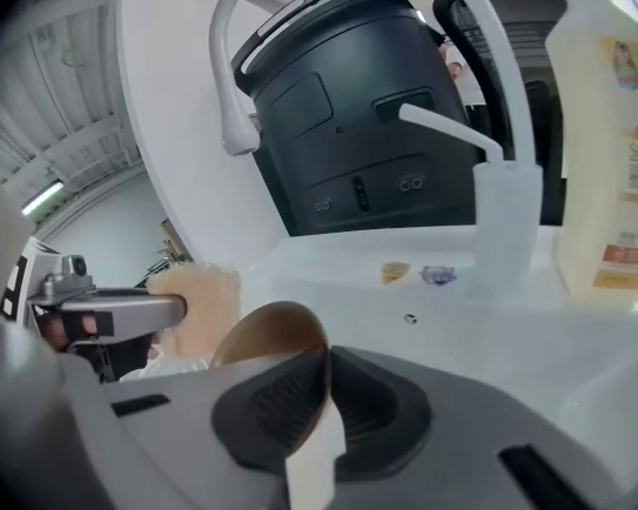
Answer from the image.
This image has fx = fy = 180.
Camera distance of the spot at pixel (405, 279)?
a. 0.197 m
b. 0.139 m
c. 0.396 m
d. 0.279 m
a
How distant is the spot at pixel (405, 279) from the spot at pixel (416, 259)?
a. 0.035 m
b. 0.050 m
a
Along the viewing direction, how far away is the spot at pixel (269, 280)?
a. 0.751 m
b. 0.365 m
b
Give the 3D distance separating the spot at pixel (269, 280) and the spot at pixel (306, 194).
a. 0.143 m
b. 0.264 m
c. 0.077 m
b
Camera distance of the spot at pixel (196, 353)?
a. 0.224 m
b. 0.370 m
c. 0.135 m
c
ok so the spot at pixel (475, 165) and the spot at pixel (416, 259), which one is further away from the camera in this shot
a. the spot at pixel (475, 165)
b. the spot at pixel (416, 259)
a
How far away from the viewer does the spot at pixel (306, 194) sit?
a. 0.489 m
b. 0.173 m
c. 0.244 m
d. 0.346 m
a
